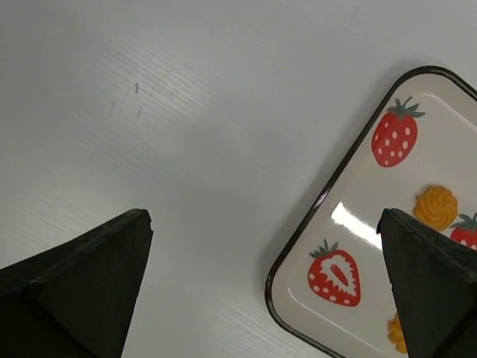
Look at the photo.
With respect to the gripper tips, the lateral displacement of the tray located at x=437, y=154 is 15 centimetres right.
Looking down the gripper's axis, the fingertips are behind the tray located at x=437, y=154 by 17 centimetres.
